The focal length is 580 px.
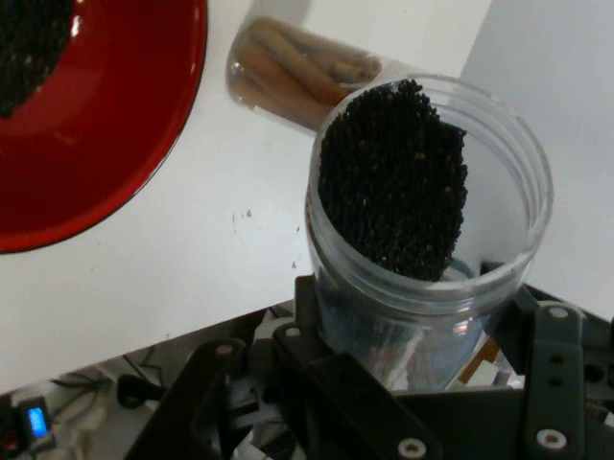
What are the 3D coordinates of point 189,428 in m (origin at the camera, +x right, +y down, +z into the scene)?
(-0.022, 0.037, 0.107)

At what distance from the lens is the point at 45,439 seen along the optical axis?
0.740 m

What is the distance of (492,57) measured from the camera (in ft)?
2.609

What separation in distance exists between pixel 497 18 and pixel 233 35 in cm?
53.7

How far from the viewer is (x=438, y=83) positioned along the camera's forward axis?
0.175 meters

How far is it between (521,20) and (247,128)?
0.522 m

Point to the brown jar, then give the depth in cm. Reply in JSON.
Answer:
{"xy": [298, 77], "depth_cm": 35.5}

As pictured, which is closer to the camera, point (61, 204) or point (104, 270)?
point (61, 204)

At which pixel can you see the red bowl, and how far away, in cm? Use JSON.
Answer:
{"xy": [125, 145], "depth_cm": 27.1}

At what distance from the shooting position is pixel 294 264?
1.951 feet

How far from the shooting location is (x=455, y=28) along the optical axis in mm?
694

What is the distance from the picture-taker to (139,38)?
0.265 m

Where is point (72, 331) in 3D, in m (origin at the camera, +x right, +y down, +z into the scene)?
(-0.145, 0.063, 0.361)

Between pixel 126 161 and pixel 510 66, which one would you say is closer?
pixel 126 161

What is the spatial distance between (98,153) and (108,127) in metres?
0.014

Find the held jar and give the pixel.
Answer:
(422, 221)

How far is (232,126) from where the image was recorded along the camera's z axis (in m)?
0.410

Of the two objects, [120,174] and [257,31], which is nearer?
[120,174]

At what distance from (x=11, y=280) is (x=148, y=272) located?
10.3 centimetres

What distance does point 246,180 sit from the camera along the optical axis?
0.454 m
